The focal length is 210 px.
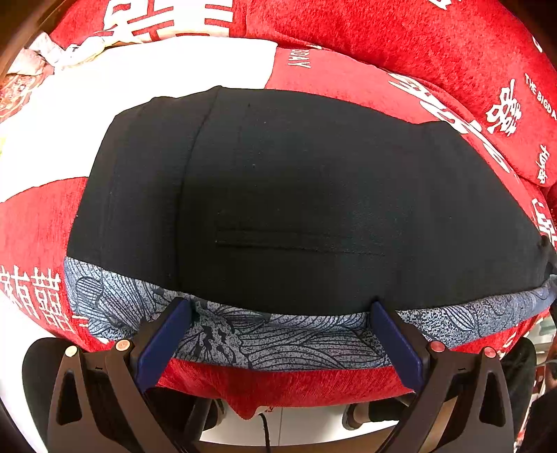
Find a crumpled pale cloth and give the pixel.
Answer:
(66, 56)

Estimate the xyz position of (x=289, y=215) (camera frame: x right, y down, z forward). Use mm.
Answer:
(5, -10, 107)

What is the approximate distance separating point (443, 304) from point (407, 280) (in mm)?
34

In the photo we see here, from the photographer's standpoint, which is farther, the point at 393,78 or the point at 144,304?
the point at 393,78

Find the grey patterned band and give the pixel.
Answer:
[306,338]

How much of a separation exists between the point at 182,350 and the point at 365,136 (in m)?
0.17

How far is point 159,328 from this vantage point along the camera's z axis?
73 mm

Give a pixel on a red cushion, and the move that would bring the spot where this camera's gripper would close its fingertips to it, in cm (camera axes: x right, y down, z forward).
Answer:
(366, 80), offset (11.7, -24.4, 8.6)

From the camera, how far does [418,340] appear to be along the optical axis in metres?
0.06

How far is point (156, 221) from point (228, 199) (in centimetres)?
4.2

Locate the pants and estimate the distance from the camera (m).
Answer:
(296, 208), 0.108 m

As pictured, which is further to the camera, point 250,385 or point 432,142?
point 432,142

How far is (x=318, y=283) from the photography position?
0.331ft

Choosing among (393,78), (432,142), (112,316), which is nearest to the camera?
(112,316)

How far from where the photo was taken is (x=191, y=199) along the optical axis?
0.11 meters

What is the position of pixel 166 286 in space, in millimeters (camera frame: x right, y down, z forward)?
(-58, 26, 97)

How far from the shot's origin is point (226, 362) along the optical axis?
0.10 meters

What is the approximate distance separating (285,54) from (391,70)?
21.9cm

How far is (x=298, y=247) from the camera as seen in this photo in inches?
4.09

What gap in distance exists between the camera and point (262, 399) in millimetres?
97

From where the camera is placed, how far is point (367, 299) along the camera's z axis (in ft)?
0.33
